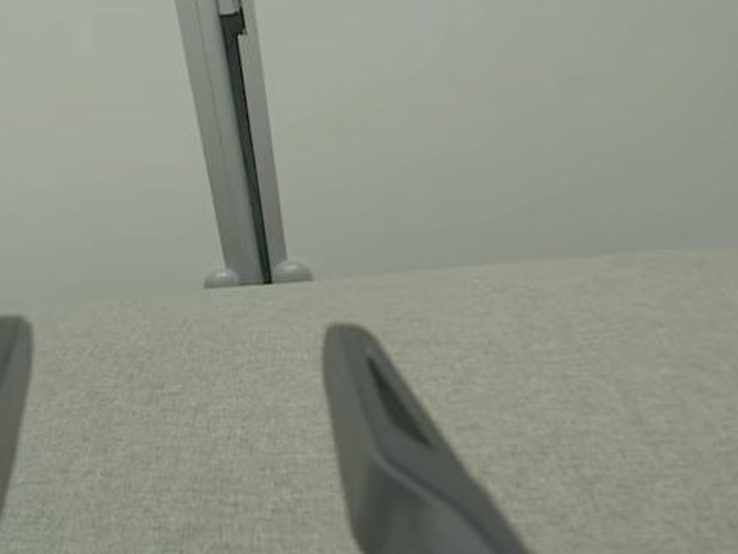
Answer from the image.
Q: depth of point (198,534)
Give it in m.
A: Roughly 0.26 m from the viewpoint.
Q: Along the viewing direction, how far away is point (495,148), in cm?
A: Roughly 71 cm from the viewpoint.
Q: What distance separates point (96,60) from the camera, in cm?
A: Somewhere near 66 cm.
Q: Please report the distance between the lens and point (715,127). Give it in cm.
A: About 72 cm.
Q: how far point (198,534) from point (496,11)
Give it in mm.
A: Looks like 535 mm.
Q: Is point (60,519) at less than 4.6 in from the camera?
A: no
